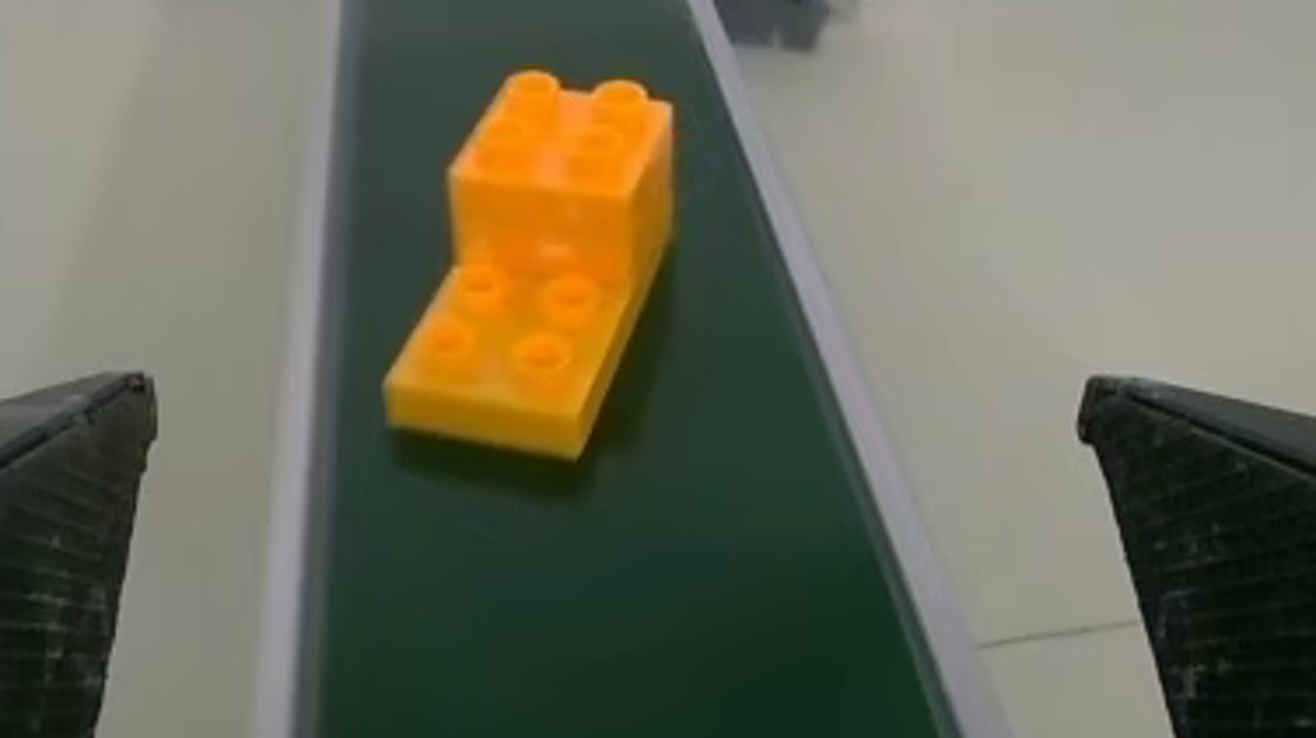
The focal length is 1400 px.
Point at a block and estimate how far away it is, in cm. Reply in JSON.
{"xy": [544, 257], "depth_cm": 20.5}
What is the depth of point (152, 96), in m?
0.485
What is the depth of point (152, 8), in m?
0.540
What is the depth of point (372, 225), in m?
0.241
